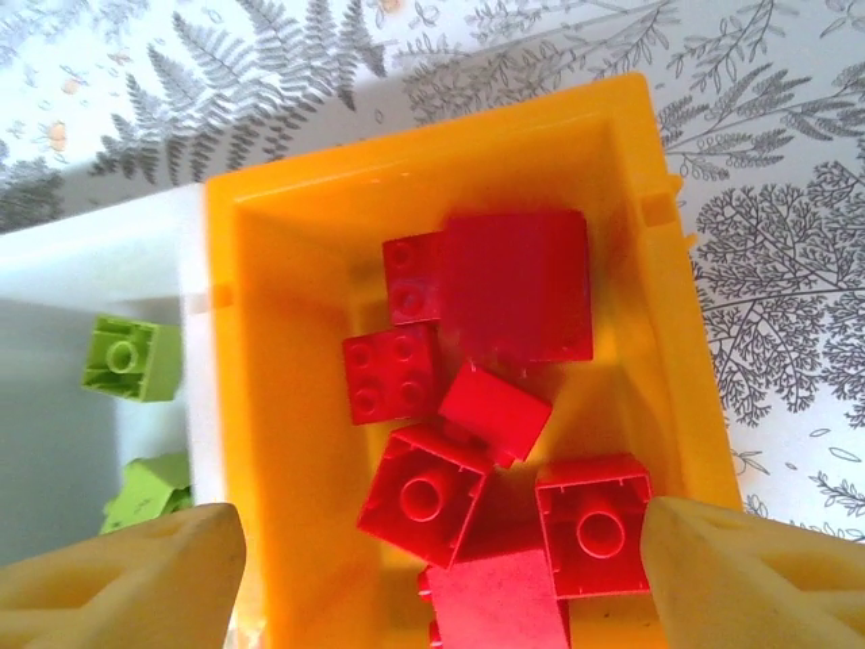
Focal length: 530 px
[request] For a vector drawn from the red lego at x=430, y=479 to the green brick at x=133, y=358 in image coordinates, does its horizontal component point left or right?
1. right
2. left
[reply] 2
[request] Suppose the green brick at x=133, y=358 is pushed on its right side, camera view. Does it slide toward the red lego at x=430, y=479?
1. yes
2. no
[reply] 2
